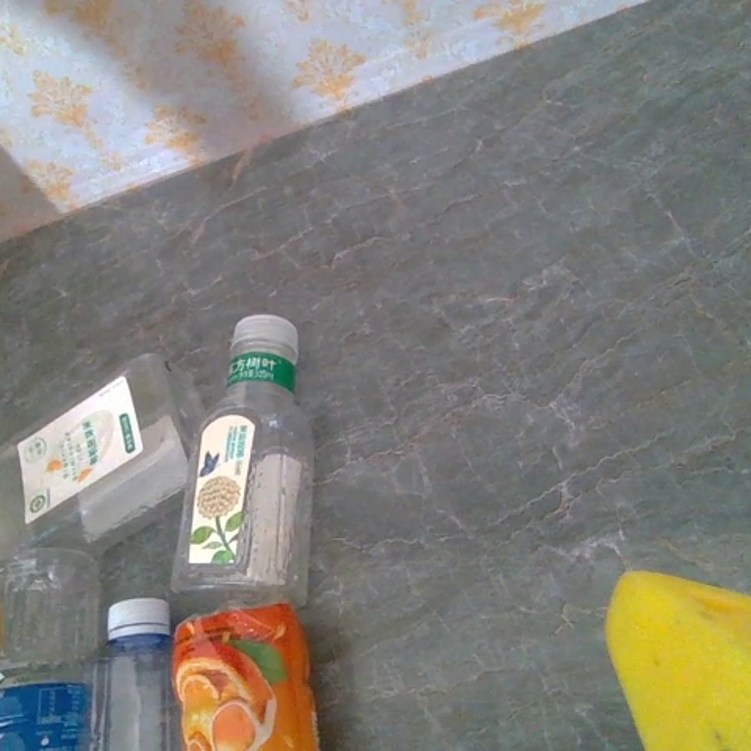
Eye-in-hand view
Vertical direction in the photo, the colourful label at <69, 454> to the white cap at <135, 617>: down.
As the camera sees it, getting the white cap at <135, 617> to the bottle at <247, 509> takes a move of 2 inches right, 2 inches up and 1 inch back.
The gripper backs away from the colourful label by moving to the right.
